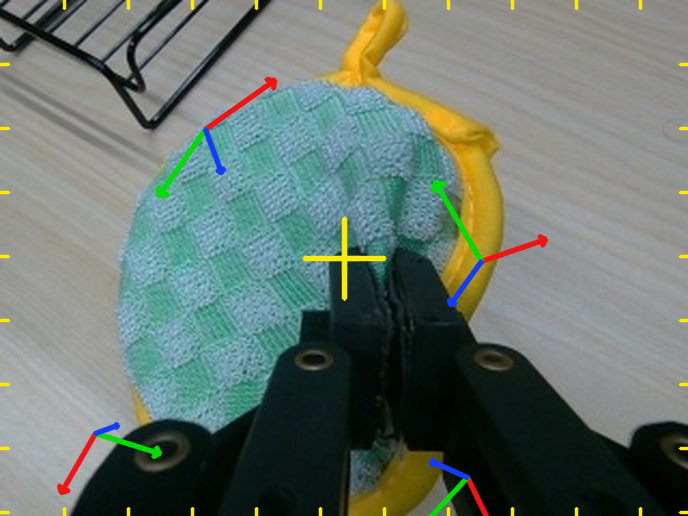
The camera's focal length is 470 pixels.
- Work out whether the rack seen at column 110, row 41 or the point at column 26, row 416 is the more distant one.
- the rack seen at column 110, row 41
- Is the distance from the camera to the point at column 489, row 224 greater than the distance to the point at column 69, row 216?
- no
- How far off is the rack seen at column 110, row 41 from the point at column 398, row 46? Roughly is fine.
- about 16 centimetres
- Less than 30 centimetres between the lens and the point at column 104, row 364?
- yes
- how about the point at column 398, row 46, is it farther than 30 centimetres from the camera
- no
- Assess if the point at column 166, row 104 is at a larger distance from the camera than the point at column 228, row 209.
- yes
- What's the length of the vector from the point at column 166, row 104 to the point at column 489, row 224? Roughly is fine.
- about 19 centimetres
